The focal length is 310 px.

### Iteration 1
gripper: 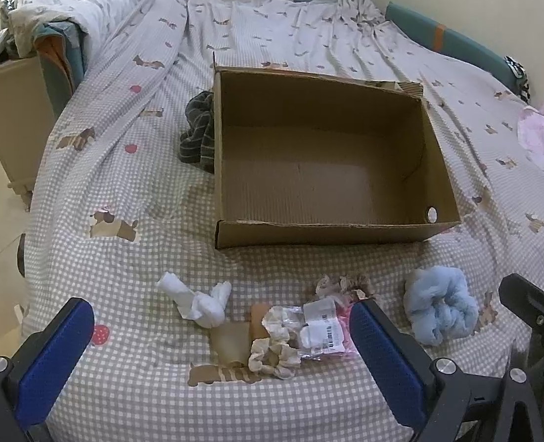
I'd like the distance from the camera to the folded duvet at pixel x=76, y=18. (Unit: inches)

15.8

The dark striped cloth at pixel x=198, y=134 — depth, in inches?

16.2


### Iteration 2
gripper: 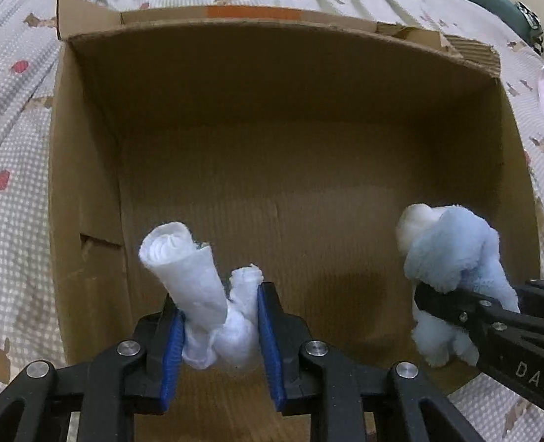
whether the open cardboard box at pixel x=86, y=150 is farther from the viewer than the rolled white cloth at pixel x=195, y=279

yes

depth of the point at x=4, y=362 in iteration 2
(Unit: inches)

5.2

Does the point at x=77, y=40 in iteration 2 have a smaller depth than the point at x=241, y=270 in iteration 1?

yes

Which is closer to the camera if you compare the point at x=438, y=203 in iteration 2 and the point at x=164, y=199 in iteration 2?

point at x=164, y=199 in iteration 2

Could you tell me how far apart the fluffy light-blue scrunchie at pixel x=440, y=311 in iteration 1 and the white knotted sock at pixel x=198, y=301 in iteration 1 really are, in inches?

9.8

